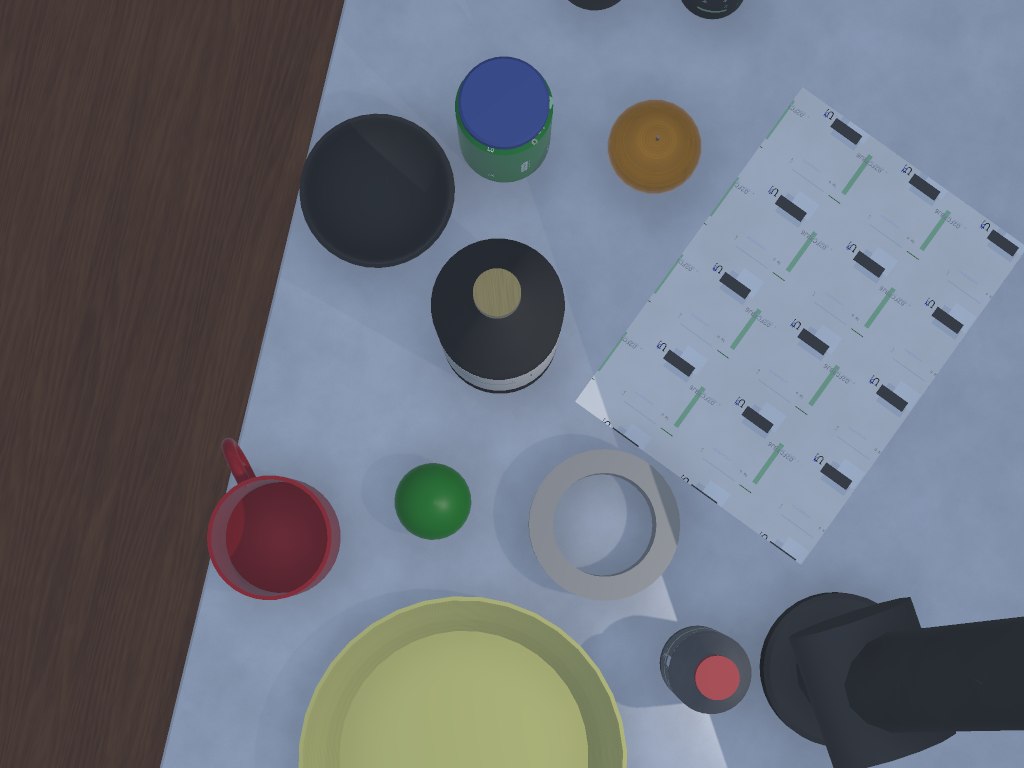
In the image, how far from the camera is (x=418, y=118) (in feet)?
5.61

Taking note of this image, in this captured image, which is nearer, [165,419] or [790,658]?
[790,658]

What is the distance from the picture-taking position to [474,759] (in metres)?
1.67

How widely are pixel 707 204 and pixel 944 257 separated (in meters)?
0.18

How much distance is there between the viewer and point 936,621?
5.526ft

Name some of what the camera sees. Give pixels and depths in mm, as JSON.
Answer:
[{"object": "mug", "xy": [271, 533], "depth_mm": 1685}, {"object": "ball", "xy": [432, 501], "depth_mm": 1633}]

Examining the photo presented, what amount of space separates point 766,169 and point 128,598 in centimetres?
112.2

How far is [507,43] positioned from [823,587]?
18.82 inches

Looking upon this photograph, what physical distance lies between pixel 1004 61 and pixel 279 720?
29.29 inches

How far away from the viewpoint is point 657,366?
66.80 inches

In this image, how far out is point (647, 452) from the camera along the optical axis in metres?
1.69

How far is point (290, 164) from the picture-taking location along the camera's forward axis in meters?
2.58

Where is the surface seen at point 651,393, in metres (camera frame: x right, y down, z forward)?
(0.106, 0.007, 1.695)

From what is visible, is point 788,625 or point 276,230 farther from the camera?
point 276,230

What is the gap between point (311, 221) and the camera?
167.3 cm

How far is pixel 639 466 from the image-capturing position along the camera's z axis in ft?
5.39

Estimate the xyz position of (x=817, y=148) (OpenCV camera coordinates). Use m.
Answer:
(0.233, -0.180, 1.708)
